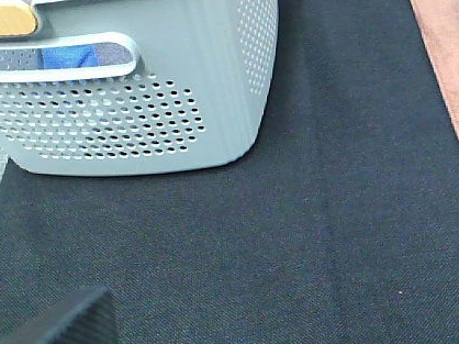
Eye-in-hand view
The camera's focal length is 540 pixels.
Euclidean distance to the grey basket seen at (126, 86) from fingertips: 12.7 inches
